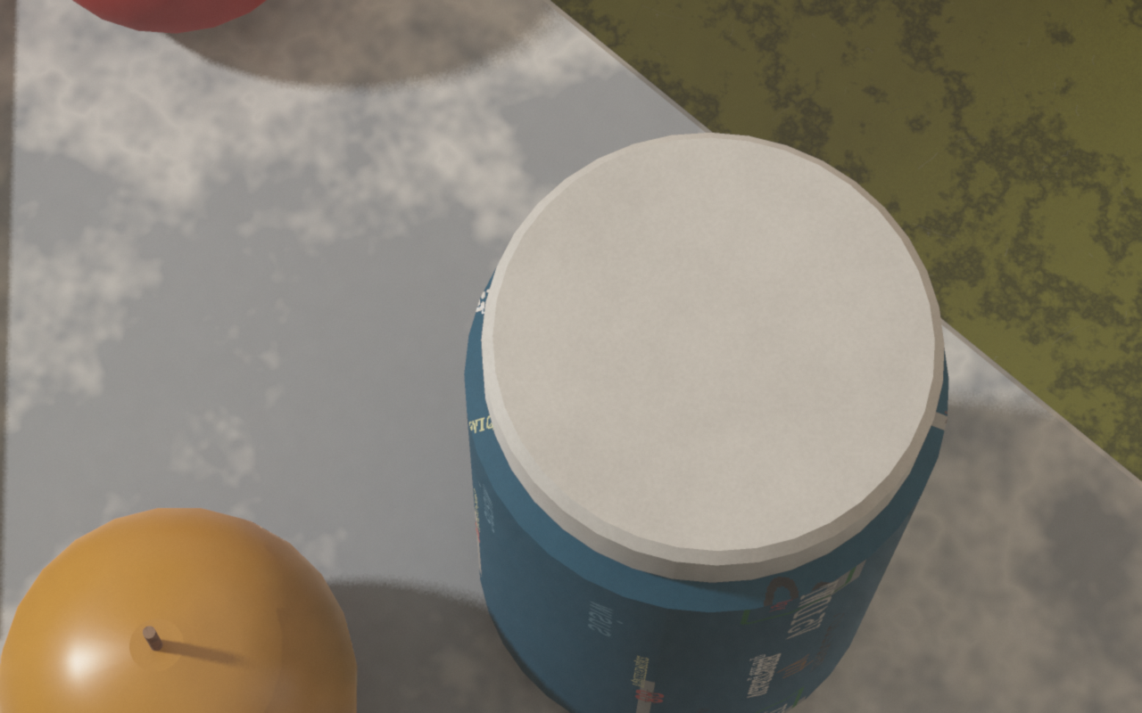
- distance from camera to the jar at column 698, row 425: 440 mm.
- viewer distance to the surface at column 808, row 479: 437 mm.
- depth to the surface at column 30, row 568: 574 mm.
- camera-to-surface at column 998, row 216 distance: 1553 mm.
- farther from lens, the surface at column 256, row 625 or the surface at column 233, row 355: The surface at column 233, row 355.
